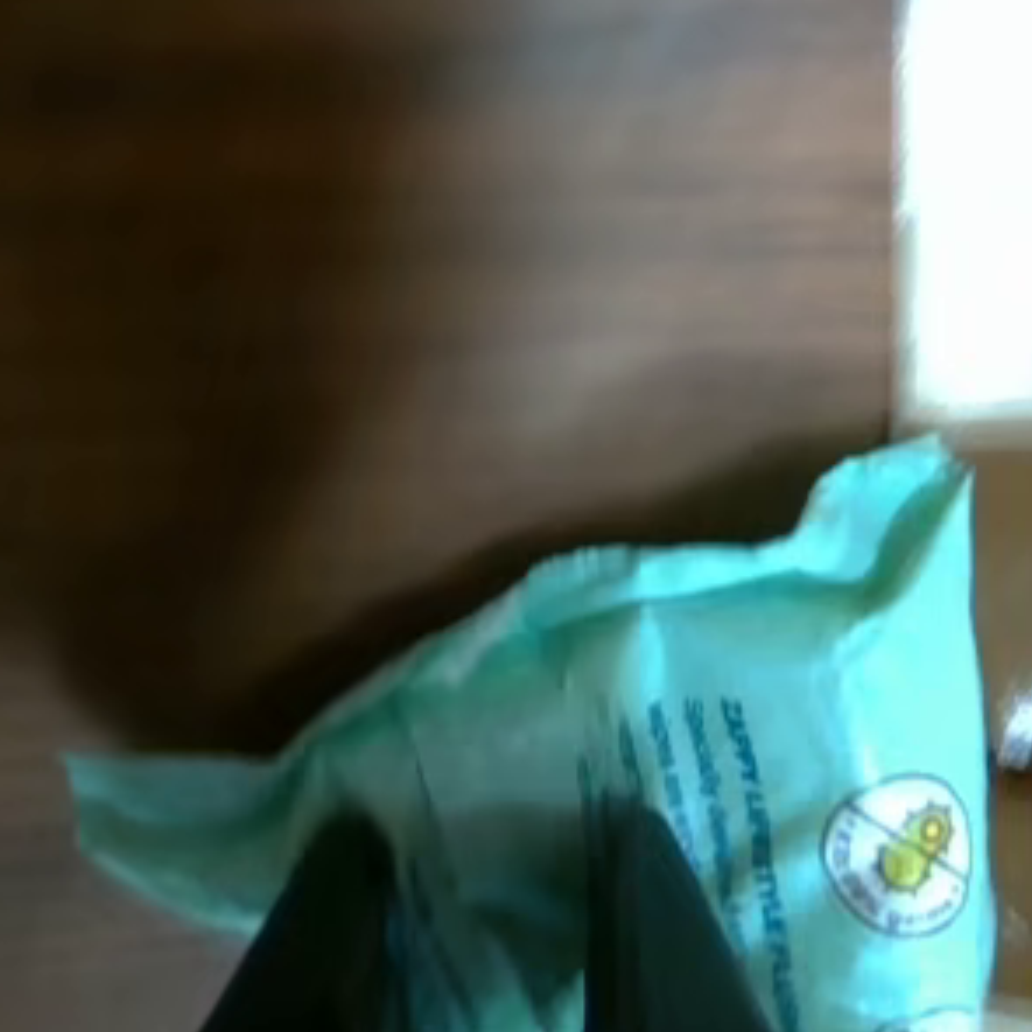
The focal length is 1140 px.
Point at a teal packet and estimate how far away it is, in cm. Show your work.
Pixel: (732, 683)
Edge pixels: (79, 829), (983, 770)
Size in the image = sqrt((983 - 79)**2 + (829 - 770)**2) = 906 px
True size ~ 8.0 cm
Distance from the camera = focal length * true size / size in the image = 1140 * 8.0 / 906 = 10.1 cm
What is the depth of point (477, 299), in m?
0.093
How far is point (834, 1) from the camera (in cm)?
8.6
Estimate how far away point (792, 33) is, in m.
0.087
